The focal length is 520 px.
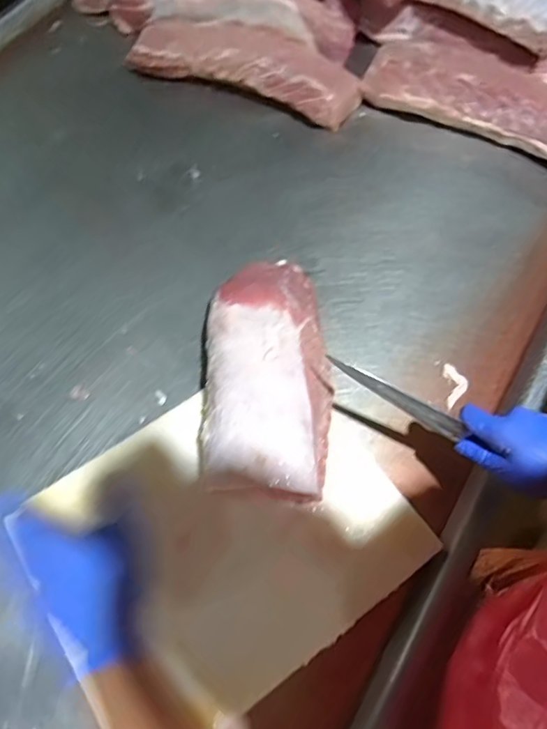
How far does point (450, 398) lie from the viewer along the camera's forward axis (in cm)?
65.8

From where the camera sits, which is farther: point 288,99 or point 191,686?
point 288,99

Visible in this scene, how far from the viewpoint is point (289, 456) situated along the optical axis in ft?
1.752

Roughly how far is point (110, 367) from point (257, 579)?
325 mm

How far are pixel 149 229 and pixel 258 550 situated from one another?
49.2 cm

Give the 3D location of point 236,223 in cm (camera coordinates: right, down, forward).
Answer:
(-5.6, -21.3, 78.3)

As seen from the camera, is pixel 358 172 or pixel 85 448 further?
pixel 358 172

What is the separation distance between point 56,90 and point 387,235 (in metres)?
0.667

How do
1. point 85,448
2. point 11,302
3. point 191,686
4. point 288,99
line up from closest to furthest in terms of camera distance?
point 191,686, point 85,448, point 11,302, point 288,99

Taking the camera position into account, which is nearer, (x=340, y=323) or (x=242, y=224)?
(x=340, y=323)

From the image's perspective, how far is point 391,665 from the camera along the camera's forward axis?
517mm

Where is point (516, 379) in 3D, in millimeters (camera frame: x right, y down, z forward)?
(310, 19, 662)

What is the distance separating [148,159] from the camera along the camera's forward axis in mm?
851

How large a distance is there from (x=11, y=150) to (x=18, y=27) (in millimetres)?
272

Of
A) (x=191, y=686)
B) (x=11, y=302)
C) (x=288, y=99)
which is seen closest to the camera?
(x=191, y=686)

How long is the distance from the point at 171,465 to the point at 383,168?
1.811 feet

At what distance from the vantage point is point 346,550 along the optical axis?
0.555 meters

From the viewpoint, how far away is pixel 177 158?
2.768 feet

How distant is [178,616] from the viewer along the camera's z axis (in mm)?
517

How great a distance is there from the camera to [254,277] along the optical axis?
25.76 inches

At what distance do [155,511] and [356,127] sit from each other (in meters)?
0.655

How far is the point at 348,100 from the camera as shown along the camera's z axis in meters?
0.842

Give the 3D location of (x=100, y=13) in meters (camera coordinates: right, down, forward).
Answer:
(-0.322, -0.653, 0.966)
